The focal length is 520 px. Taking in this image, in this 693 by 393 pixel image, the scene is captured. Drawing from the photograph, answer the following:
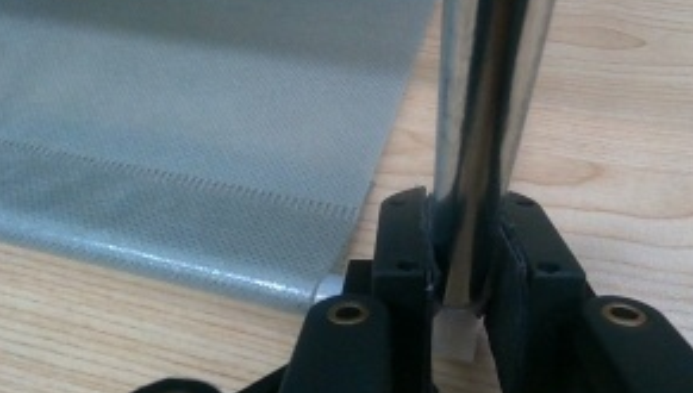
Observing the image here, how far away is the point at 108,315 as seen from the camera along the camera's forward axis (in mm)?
128

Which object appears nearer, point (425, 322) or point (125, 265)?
point (425, 322)

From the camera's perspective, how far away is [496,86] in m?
0.053

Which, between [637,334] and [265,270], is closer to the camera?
[637,334]

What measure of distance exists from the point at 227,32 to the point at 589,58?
4.77 inches

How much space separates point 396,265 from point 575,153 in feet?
0.288

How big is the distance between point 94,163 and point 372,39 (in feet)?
0.303

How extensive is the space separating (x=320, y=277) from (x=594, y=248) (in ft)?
0.222

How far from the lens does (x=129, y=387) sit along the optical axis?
0.117m

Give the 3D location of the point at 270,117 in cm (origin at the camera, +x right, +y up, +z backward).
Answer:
(-2.2, 2.3, -15.7)

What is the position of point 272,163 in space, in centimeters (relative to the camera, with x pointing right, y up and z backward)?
(-2.0, 0.9, -14.7)

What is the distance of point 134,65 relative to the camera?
177 millimetres

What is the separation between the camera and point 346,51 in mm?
171

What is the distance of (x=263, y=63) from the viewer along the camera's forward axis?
0.564 feet

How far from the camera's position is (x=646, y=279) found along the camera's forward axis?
116 millimetres

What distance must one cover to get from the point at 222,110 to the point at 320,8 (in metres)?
0.055

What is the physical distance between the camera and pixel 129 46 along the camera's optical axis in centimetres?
18.4

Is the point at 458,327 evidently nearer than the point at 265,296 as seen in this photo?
Yes

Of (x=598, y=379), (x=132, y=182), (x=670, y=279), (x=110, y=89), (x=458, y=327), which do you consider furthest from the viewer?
(x=110, y=89)

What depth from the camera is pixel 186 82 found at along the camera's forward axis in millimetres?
170

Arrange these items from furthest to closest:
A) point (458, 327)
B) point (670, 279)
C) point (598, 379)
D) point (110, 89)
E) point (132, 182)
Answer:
point (110, 89)
point (132, 182)
point (670, 279)
point (458, 327)
point (598, 379)

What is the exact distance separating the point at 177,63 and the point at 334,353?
0.459 ft

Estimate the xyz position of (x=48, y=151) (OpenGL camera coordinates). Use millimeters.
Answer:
(-85, 13, -159)
